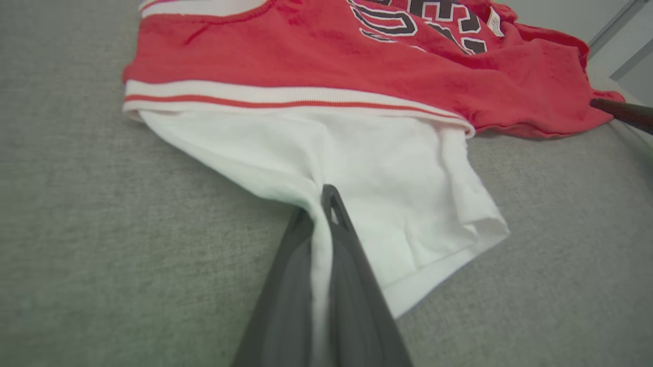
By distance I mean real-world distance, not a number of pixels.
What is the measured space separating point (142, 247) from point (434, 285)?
108 millimetres

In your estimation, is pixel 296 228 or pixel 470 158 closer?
pixel 296 228

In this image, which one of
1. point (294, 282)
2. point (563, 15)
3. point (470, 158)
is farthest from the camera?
point (563, 15)

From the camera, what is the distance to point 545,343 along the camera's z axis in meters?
0.102

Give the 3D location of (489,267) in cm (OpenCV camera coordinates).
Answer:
(7.4, 4.2, 11.3)

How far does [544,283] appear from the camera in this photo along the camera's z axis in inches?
4.62

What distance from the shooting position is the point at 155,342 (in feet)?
0.237

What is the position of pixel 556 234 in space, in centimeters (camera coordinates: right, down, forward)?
(12.8, 3.3, 13.5)

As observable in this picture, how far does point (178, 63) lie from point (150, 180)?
0.062 metres

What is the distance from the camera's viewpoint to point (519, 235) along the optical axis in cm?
12.7

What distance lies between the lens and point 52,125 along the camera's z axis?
0.313 feet

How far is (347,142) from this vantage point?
12.0 cm

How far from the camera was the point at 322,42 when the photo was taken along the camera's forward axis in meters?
0.165

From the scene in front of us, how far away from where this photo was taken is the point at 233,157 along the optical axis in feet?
0.331

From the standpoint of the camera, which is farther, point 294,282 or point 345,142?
point 345,142

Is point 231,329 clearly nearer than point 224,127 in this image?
Yes

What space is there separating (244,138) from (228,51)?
0.064m

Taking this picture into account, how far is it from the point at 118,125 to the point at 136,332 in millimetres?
81

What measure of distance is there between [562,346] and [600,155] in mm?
178

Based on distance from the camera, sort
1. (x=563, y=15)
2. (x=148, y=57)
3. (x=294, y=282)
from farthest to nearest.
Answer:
(x=563, y=15) → (x=148, y=57) → (x=294, y=282)

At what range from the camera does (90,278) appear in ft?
0.247

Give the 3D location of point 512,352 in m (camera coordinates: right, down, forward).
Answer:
(0.074, 0.072, 0.097)
